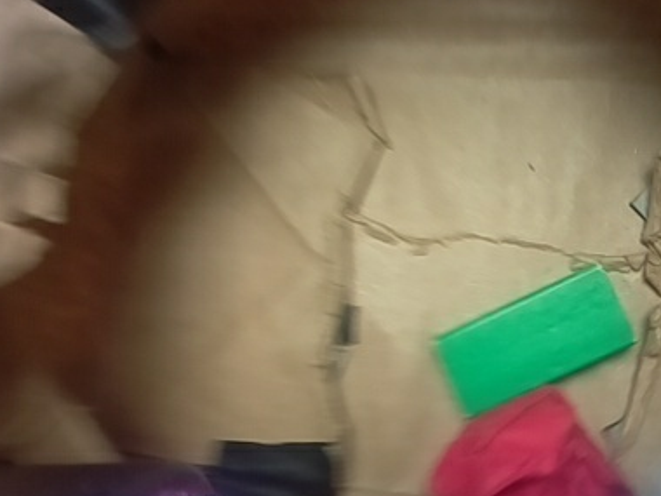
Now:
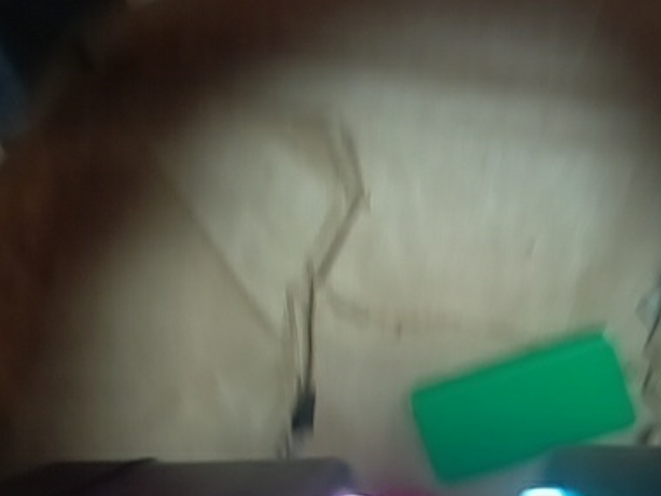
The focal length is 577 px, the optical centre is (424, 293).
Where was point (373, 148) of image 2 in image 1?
[390, 98]
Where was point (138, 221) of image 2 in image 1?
[199, 178]
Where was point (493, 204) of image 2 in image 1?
[494, 131]
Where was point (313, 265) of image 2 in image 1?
[347, 195]
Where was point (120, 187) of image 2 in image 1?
[183, 152]
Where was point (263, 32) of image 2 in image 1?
[293, 15]
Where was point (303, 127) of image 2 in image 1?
[331, 88]
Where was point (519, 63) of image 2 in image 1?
[504, 15]
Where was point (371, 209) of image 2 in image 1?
[392, 147]
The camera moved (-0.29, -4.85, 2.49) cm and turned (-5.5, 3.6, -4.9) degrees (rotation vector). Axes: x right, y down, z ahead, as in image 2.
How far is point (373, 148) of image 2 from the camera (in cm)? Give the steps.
In image 1: (390, 98)
Lens distortion: small
Corrected for the turn = (390, 98) rotated by (5.5, -3.6, 4.9) degrees = (371, 29)
Disparity in y = 29 - 148 = -119 px
Pixels from centre = 29 - 293 = -264 px
Depth = (focal length * move down - pixels from centre * move ahead) / disparity = (577 * (-4.85) - (-264) * 2.49) / (-119) = (-2798.45 - (-657.36)) / (-119) = -2141.09 / (-119) = 18.0 cm
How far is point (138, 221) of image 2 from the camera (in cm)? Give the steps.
In image 1: (199, 178)
Lens distortion: small
Corrected for the turn = (199, 178) rotated by (5.5, -3.6, 4.9) degrees = (163, 94)
Disparity in y = 94 - 221 = -127 px
Pixels from centre = 94 - 293 = -199 px
Depth = (focal length * move down - pixels from centre * move ahead) / disparity = (577 * (-4.85) - (-199) * 2.49) / (-127) = (-2798.45 - (-495.51)) / (-127) = -2302.94 / (-127) = 18.1 cm
